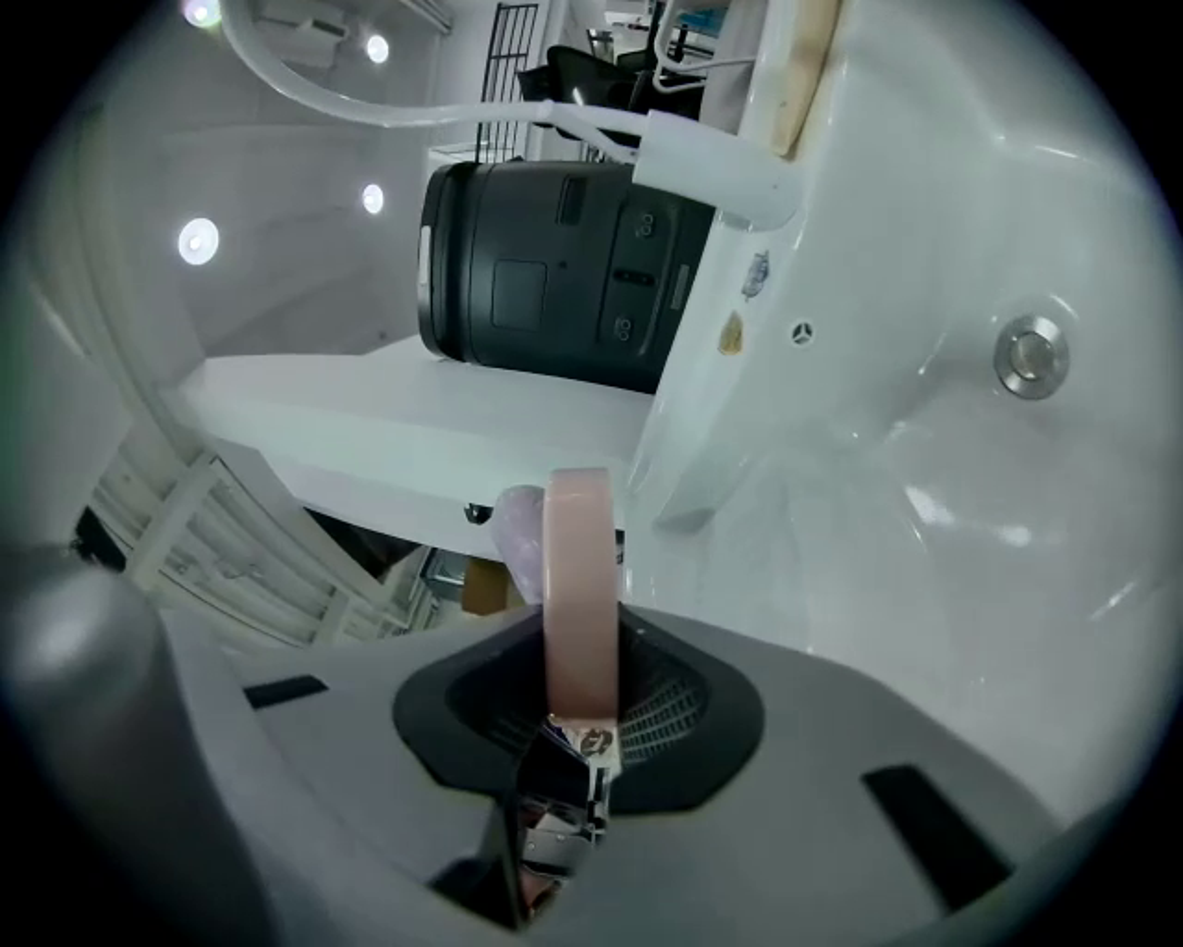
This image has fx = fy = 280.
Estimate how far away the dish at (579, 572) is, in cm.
9.5
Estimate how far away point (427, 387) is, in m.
0.54
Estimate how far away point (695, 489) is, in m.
0.30
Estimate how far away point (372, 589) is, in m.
2.25
